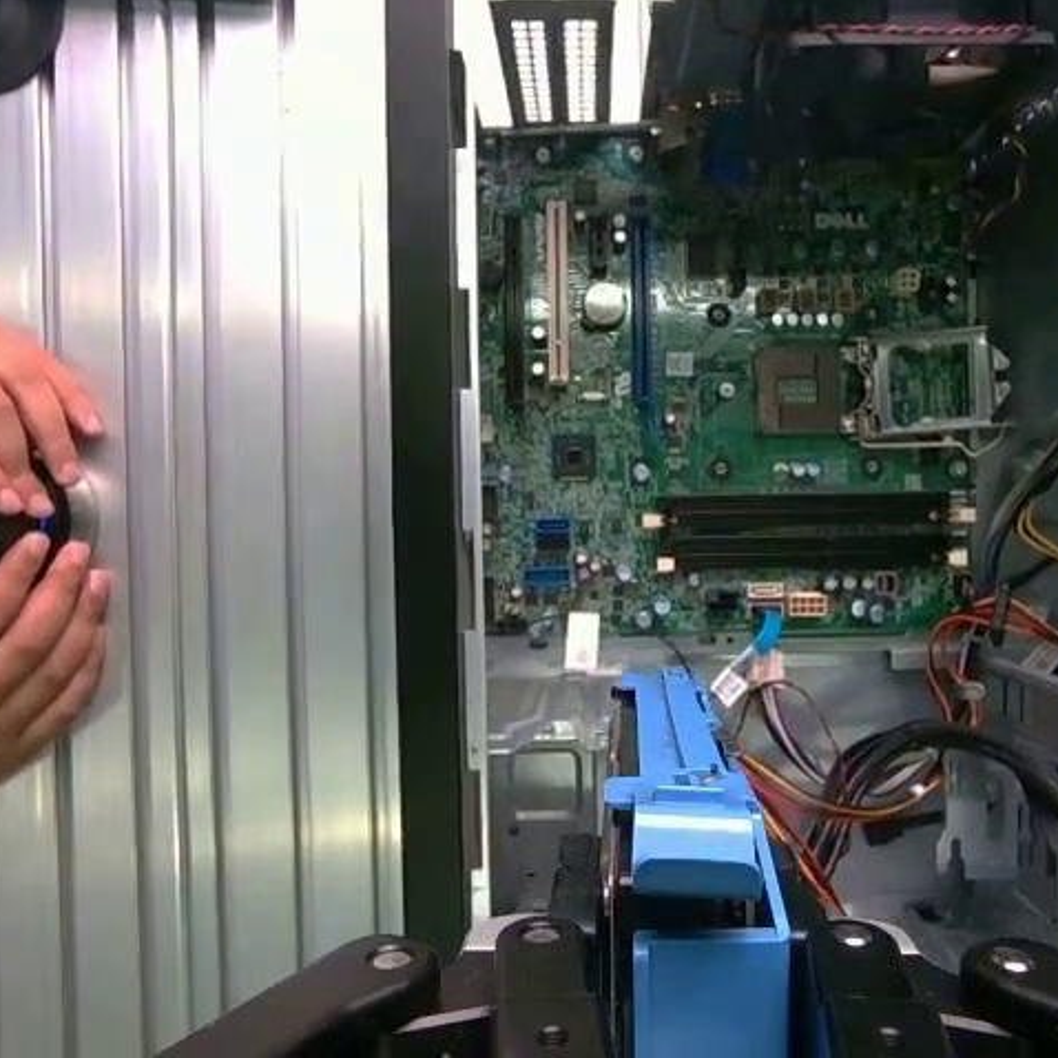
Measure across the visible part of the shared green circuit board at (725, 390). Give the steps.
Physical span: about 21.3 cm
Endpoints: (725, 193), (725, 631)
Span in pixels = 631 - 193 = 438 px
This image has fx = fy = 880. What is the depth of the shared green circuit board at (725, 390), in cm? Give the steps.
Distance = focal length * physical span / span in pixels = 880 * 21.3 / 438 = 42.8 cm
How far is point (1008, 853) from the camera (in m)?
0.390
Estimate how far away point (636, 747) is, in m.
0.182
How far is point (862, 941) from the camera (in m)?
0.111
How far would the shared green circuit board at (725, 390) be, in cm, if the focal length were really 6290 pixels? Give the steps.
Distance = focal length * physical span / span in pixels = 6290 * 21.3 / 438 = 305.9 cm
